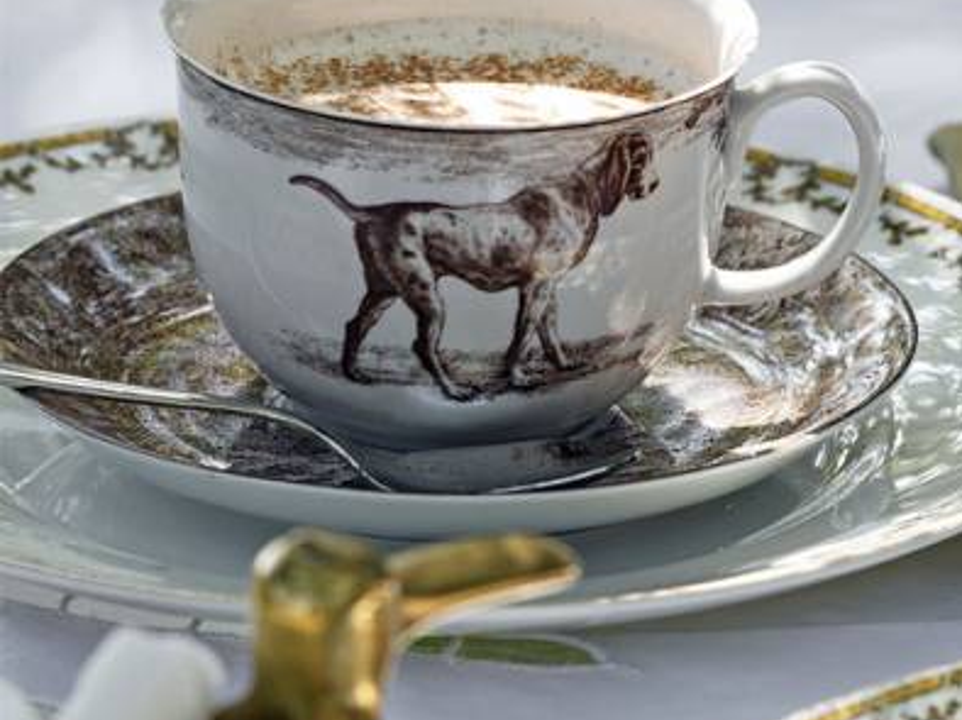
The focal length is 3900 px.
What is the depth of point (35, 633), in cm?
62.3
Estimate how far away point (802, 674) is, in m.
0.62
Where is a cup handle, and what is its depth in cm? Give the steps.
Position in the image: (858, 201)
Edge pixels: (775, 298), (831, 67)
Span in pixels = sqrt((831 - 775)^2 + (298 - 67)^2) = 238 px
Physical span: about 4.2 cm
Distance = focal length * physical span / span in pixels = 3900 * 4.2 / 238 = 68.8 cm
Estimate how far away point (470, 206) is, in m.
0.64
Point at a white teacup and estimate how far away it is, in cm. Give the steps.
Position in the image: (487, 201)
Edge pixels: (184, 167), (882, 176)
Span in pixels = sqrt((882 - 184)^2 + (176 - 167)^2) = 698 px
Physical span: about 11.8 cm
Distance = focal length * physical span / span in pixels = 3900 * 11.8 / 698 = 65.9 cm
